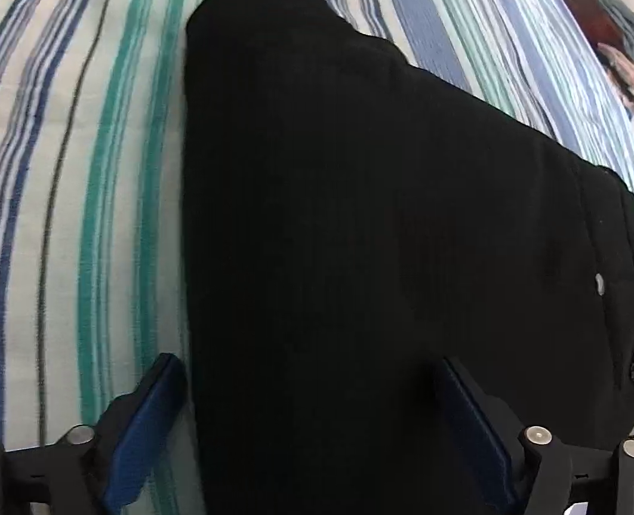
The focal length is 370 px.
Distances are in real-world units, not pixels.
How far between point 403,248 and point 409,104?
6.0 centimetres

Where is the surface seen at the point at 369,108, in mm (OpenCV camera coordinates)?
(19, -53, 122)

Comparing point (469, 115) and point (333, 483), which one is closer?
point (333, 483)

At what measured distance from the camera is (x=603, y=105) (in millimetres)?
420

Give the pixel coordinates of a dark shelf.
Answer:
(605,27)

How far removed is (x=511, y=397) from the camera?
0.110 metres

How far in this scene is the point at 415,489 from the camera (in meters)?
0.092

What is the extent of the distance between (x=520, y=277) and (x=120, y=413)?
14.1 cm

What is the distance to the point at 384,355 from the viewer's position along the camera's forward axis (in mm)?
102

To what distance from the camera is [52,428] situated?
0.255 ft

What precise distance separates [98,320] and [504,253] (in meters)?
0.143

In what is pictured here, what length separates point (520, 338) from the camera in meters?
0.119

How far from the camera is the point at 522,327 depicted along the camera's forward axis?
12.0cm

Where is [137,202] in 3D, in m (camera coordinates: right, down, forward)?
(-0.060, -0.019, 0.112)

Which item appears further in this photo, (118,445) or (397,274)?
(397,274)

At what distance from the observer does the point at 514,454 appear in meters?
0.064

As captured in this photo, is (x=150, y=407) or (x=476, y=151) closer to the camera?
(x=150, y=407)

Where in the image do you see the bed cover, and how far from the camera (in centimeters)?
(14, 165), 9.2 centimeters

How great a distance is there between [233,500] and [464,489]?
7.3 cm
